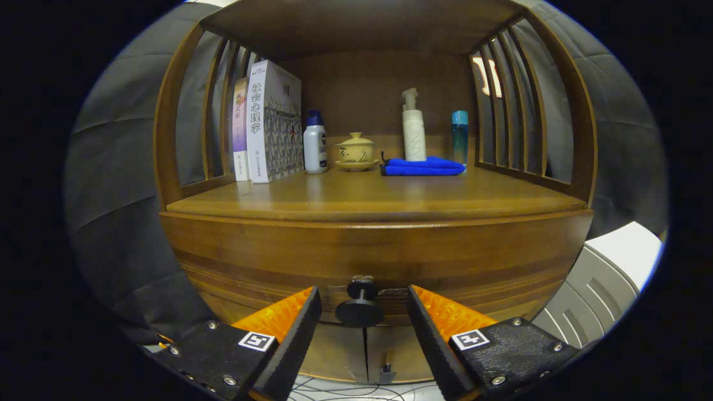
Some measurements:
Depth reading at the point at 512,149? about 0.292 metres
Need to know how much deeper the point at 487,86 is than the point at 416,224. about 0.172 metres
Which would the camera see as farther away: the point at 511,143 or the point at 536,200? the point at 511,143
Distance between the point at 512,149 and the point at 533,222 please about 0.235 metres
What's the depth to the point at 489,169? about 0.379 metres
Depth estimate for the point at 533,222, please. about 0.140 metres
Estimate the distance that separates the point at 416,224 and the point at 489,169. about 0.346 metres
